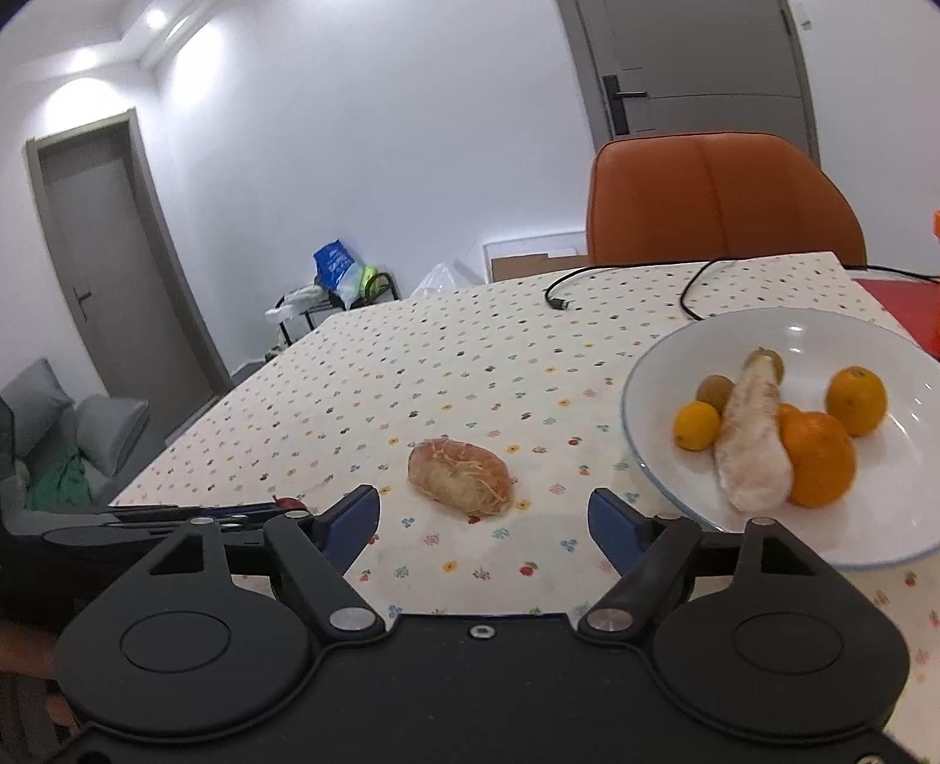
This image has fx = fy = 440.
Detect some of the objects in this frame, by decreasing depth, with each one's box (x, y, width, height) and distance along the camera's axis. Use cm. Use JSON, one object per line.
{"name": "blue plastic bag", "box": [313, 240, 50, 69], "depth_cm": 184.4}
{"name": "white plastic bag", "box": [411, 263, 58, 35], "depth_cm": 170.7}
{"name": "gray door", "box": [573, 0, 243, 158], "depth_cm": 115.2}
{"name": "brown leather chair", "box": [587, 133, 280, 132], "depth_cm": 55.5}
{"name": "brown sausage", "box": [408, 438, 104, 79], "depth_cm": 22.5}
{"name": "brown kiwi", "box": [696, 375, 38, 40], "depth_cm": 21.1}
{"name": "small yellow fruit", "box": [673, 401, 48, 50], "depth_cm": 19.8}
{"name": "pale raw chicken piece", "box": [714, 355, 79, 160], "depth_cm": 15.0}
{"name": "orange fruit", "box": [781, 412, 76, 96], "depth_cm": 13.9}

